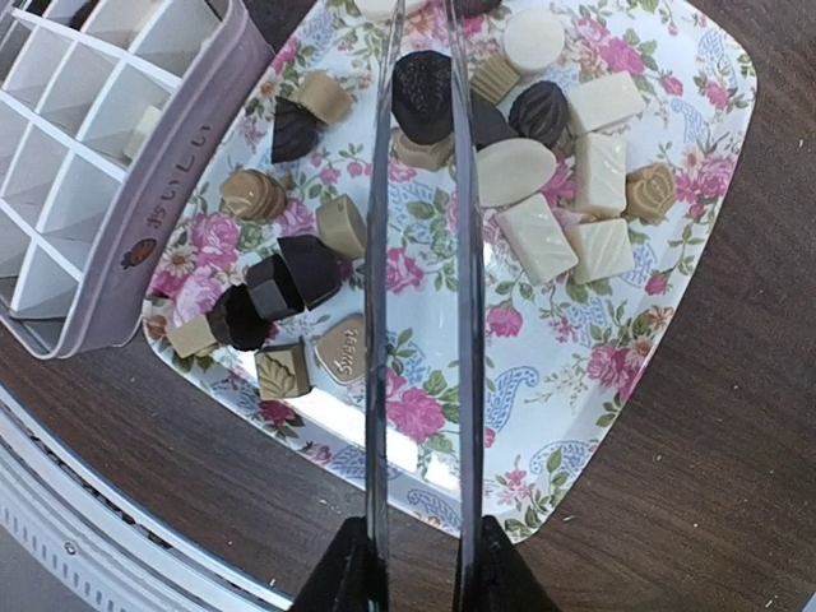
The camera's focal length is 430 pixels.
Question: If this image were projected onto a see-through screen, is the tray seen at <570, 347> on the right or left for viewers on the projector's side?
Answer: Right

Question: Turning the camera which way, right or left, would succeed in moving the white divided box seen at <80, 88> toward the centre of the frame?
Answer: Left

